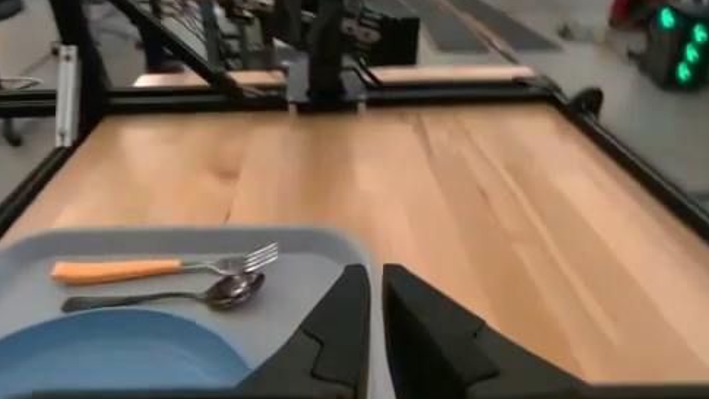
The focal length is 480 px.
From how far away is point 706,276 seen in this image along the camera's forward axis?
0.448 meters

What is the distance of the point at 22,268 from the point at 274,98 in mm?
457

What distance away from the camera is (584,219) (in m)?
0.526

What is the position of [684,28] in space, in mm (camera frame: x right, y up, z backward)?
(2510, 1300, -3704)

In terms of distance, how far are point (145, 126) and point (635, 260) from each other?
2.182 ft

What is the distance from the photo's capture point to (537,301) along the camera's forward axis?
0.416 m

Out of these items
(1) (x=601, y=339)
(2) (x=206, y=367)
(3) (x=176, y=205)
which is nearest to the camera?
(2) (x=206, y=367)

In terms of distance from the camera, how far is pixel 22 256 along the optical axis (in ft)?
1.397

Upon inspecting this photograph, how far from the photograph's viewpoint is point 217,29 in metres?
2.063

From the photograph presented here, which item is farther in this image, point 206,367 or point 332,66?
point 332,66

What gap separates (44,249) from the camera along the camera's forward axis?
43.5 cm

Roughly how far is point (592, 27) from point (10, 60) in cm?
495.8

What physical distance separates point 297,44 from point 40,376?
39.0 centimetres

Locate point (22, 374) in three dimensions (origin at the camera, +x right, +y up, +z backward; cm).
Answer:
(-23.3, -12.3, -31.7)

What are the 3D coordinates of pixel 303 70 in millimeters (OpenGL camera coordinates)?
(-92, 229, -845)

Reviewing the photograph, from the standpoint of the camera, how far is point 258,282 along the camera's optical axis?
1.335ft

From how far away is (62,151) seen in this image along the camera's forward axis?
619mm

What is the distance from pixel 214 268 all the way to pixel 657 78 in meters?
4.436

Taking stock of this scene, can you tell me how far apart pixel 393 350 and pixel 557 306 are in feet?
1.195

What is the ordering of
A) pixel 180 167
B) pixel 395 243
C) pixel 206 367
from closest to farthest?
pixel 206 367, pixel 395 243, pixel 180 167

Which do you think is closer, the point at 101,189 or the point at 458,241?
the point at 458,241

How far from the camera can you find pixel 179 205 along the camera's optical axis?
1.735ft

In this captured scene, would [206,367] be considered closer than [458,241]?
Yes
